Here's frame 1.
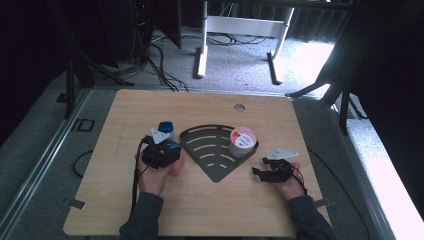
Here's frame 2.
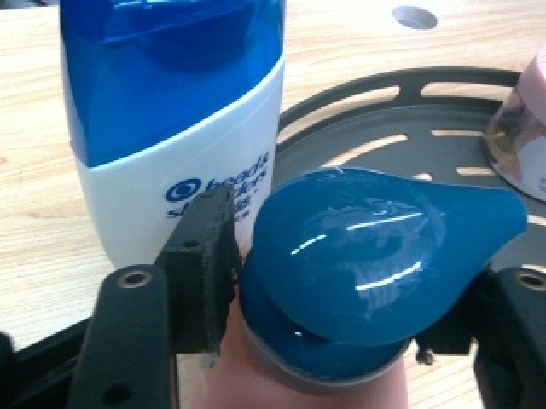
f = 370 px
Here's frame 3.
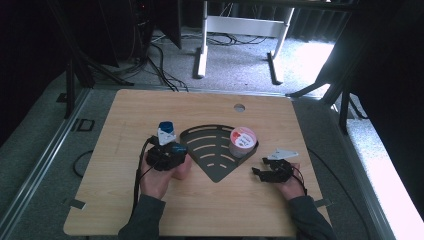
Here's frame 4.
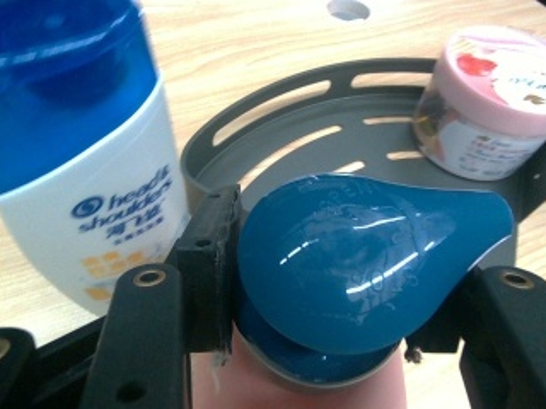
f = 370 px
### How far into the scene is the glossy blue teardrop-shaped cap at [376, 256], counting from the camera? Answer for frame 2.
2.8in

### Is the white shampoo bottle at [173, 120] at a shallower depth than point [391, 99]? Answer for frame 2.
yes

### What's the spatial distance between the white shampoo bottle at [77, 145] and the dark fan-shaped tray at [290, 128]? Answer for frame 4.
8.7in

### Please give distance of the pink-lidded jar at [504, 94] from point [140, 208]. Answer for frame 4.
9.1in

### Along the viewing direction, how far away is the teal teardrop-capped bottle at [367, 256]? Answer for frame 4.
2.8in

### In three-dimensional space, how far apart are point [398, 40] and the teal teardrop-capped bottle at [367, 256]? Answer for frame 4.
15.1in

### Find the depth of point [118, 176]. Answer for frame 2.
3.4in

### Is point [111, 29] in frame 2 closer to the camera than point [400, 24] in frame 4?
yes

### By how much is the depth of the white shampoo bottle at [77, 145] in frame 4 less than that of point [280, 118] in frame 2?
5.4in

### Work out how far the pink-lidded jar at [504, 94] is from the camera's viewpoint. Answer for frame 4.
9.2in

